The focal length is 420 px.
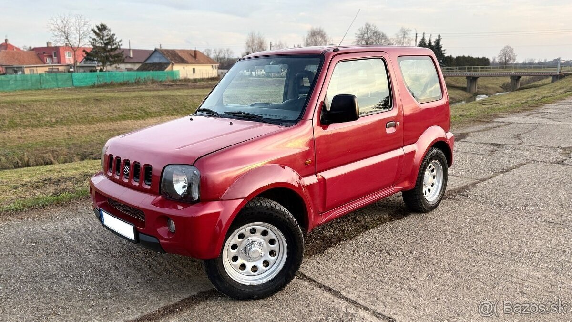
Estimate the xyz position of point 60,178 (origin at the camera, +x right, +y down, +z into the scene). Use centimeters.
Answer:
(-382, 30, 707)

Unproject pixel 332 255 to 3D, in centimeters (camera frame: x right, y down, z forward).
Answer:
(44, 88, 389)

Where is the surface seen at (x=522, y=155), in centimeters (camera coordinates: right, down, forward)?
(446, -10, 789)

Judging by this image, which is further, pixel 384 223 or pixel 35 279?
pixel 384 223

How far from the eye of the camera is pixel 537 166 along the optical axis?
7.04 meters

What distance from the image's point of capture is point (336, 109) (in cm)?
349

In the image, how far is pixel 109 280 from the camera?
11.3ft

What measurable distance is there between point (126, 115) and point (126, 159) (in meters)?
22.3

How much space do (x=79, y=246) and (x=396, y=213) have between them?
349 centimetres

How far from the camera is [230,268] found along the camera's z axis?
3.13 meters

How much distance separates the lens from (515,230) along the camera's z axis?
14.5 ft

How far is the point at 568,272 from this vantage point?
349 centimetres

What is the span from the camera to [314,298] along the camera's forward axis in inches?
124

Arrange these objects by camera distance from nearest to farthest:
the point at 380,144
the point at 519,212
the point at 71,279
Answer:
the point at 71,279
the point at 380,144
the point at 519,212

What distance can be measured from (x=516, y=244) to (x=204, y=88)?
125ft

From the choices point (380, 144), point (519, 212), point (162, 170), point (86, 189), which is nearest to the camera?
point (162, 170)

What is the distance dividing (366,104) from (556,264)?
7.16ft

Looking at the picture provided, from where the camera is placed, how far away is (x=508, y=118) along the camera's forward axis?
516 inches

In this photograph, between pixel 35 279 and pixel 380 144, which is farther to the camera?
pixel 380 144

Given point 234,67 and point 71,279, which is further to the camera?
point 234,67

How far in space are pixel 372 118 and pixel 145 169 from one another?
7.08 feet

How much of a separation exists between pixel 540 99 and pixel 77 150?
20027mm

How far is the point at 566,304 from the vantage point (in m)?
3.03
